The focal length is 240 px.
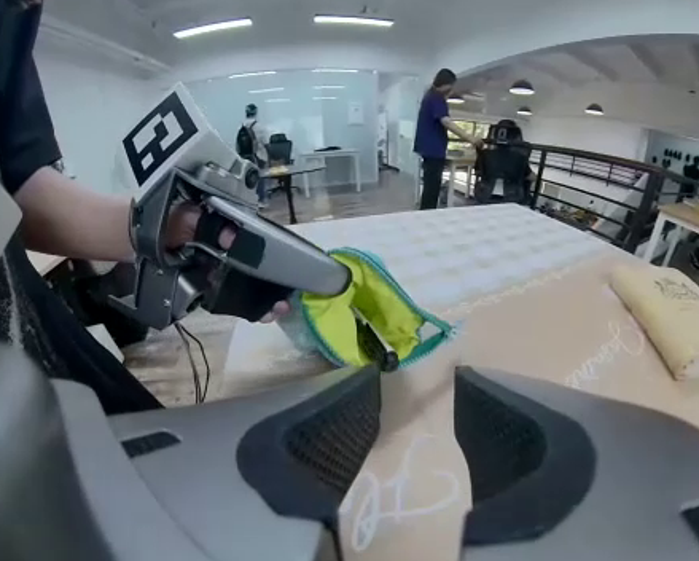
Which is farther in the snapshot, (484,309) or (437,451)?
(484,309)

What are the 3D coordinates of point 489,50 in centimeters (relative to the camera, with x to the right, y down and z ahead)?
(178.6, -327.6, 209.4)

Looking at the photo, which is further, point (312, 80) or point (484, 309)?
point (312, 80)

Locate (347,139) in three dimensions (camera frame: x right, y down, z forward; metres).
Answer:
(-0.140, -2.753, 4.332)

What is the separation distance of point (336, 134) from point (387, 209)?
2.19m

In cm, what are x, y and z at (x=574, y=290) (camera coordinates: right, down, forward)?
(34.4, 2.8, 27.4)

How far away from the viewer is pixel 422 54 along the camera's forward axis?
350.0 cm

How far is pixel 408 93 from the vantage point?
13.309 ft

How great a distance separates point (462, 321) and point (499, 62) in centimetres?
407.0

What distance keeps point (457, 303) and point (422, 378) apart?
130mm

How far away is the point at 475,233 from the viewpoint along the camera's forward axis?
49.2 centimetres

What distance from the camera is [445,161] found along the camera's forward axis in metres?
2.03

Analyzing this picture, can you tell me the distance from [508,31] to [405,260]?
3.83m

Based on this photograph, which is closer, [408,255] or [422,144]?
[408,255]

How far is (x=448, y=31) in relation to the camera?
2.67m

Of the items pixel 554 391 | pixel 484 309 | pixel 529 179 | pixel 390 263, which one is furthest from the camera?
pixel 529 179

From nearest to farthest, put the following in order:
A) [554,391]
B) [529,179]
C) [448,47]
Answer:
[554,391]
[529,179]
[448,47]

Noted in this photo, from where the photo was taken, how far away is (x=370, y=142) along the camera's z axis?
4.40m

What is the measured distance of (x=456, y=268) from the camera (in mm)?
379

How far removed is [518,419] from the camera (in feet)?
0.20

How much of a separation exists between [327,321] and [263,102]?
5099 millimetres

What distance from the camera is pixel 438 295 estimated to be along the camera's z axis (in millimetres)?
325

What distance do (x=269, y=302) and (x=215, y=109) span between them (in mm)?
5156
